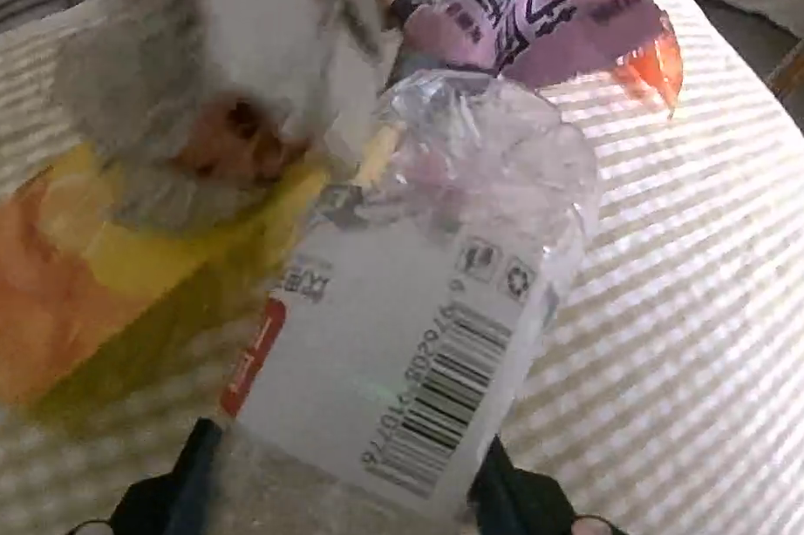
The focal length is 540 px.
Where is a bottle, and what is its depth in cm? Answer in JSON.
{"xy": [370, 398], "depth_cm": 9.5}
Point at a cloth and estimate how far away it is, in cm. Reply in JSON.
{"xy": [723, 386], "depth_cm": 16.8}
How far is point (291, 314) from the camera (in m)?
0.099
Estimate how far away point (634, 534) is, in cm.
14.3
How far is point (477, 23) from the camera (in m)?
0.133
